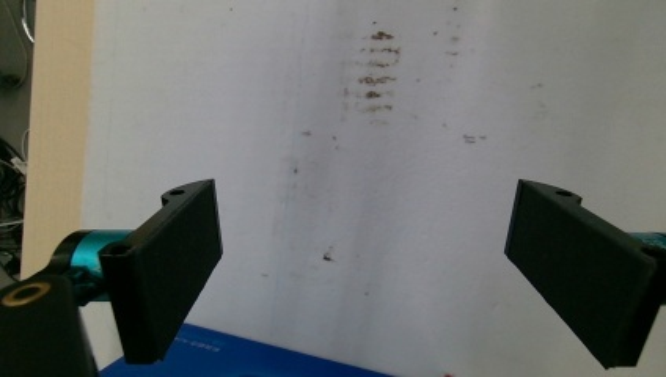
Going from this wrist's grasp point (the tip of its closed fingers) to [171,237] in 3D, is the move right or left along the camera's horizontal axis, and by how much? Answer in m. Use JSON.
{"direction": "left", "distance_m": 0.047}

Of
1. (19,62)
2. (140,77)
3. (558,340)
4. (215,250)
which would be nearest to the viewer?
(215,250)

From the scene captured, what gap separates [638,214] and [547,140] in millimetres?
79

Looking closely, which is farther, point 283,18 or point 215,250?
point 283,18

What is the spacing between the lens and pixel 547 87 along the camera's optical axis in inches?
9.50

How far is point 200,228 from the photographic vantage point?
0.092 meters

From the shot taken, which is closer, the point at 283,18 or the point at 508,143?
the point at 508,143

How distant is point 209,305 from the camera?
30.3 centimetres

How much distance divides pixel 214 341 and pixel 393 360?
15.0cm

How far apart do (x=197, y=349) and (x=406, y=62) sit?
0.281m

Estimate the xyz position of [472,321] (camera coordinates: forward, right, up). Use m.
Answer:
(0.259, 0.108, -0.103)

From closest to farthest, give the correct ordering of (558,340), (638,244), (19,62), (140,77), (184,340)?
1. (638,244)
2. (558,340)
3. (184,340)
4. (140,77)
5. (19,62)

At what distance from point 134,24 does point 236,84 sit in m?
0.116

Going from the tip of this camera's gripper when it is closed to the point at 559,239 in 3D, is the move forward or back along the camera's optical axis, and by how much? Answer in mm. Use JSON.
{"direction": "back", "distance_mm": 29}

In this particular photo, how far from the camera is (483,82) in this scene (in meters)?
0.250

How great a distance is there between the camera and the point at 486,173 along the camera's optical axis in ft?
0.828

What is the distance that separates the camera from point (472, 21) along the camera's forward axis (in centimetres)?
24.9

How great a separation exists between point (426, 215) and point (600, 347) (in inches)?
7.56

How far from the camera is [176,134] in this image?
30.2 centimetres

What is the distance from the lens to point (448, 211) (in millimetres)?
259

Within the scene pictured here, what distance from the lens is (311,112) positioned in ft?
0.907

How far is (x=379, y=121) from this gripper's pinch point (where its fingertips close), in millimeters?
166

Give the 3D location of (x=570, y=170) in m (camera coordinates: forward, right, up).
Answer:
(0.241, 0.171, 0.012)

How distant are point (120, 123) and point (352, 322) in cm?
27.6

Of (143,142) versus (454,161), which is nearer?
(454,161)

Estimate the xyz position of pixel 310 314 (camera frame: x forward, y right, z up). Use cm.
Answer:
(28.5, -1.8, -10.7)

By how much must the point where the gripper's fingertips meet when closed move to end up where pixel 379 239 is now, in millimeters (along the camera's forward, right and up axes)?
(158, 27, -35)
